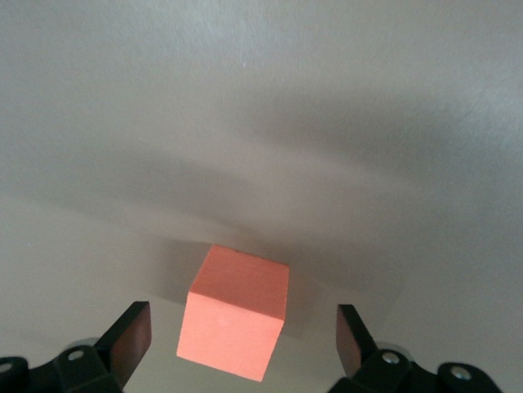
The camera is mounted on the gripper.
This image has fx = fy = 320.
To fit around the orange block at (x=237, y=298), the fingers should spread 0.062 m.
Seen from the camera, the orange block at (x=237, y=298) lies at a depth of 0.202 m.
